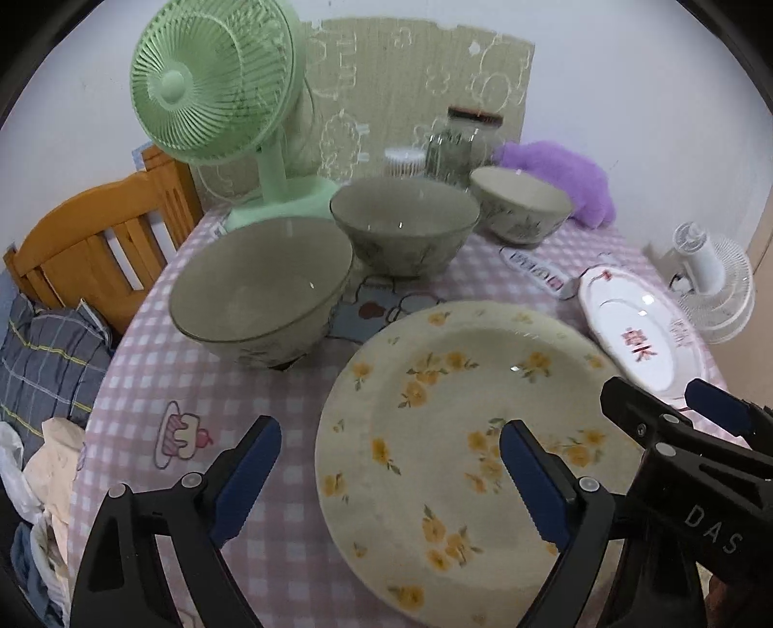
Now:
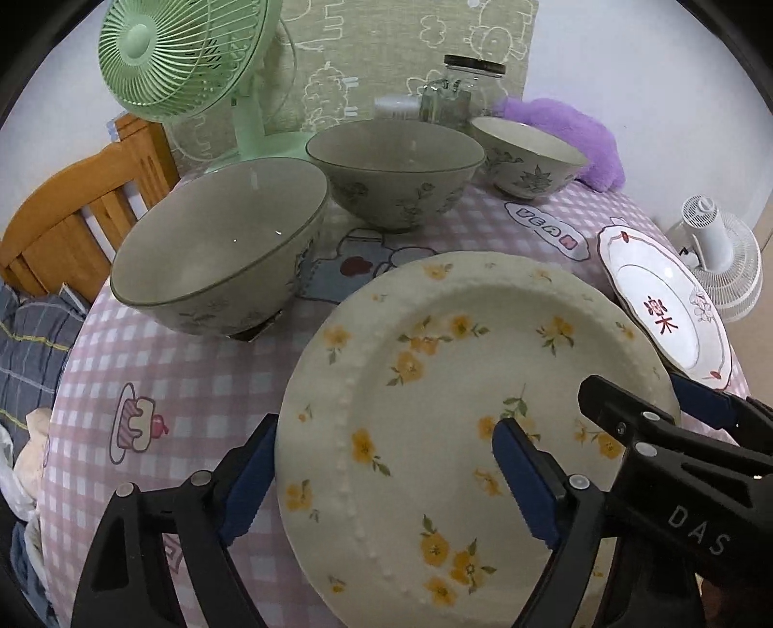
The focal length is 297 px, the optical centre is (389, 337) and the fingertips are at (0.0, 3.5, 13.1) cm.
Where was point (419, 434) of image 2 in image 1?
[422, 443]
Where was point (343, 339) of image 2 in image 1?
[365, 372]
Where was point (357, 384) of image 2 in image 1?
[376, 405]
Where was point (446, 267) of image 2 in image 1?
[445, 314]
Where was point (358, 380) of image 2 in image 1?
[377, 403]
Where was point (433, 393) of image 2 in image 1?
[434, 413]
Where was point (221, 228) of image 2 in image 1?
[259, 275]
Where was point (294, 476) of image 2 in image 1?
[330, 470]
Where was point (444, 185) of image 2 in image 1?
[446, 244]
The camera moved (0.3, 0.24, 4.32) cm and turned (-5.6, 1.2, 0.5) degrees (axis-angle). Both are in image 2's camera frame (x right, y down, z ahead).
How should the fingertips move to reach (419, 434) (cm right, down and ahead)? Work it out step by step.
Match in image 1: (422, 443)
Lens distortion: too large to triangulate
Estimated depth ≈ 12.6 cm
Right of the camera ≈ 1.3 cm
Down from the camera ≈ 4.3 cm
Offset = (right, down, depth) - fingertips = (1.3, 4.3, 12.6) - (0.0, 3.5, 13.1) = (1.3, 0.8, -0.5) cm
Between the fingers? yes
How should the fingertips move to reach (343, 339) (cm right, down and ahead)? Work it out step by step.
Match in image 1: (365, 372)
Lens distortion: too large to triangulate
Estimated depth ≈ 12.6 cm
Right of the camera = (x - centre x) · depth / focal length = (343 - 389) · 12.6 / 297 = -2.0 cm
Down from the camera = (y - centre y) · depth / focal length = (339 - 337) · 12.6 / 297 = 0.1 cm
Offset = (right, down, depth) - fingertips = (-2.0, 0.1, 12.6) - (0.0, 3.5, 13.1) = (-2.0, -3.4, -0.5) cm
Between the fingers? no
